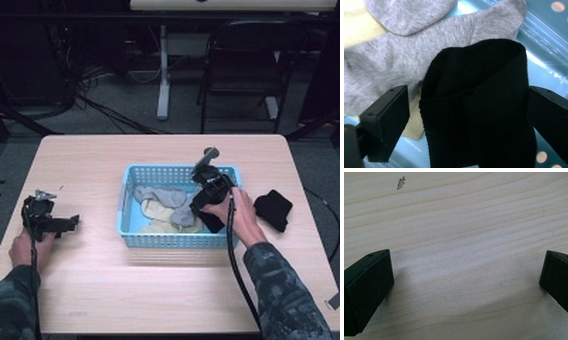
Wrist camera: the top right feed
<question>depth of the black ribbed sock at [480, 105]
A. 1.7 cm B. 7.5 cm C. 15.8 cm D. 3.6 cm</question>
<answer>B</answer>
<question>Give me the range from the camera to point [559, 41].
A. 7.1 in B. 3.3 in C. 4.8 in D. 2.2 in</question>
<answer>C</answer>
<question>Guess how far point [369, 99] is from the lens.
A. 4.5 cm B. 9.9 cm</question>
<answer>B</answer>
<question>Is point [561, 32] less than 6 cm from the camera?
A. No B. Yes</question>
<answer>A</answer>
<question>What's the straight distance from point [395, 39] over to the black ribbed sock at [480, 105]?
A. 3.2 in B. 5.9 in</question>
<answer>A</answer>
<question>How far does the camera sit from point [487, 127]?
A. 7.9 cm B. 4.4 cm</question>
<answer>A</answer>
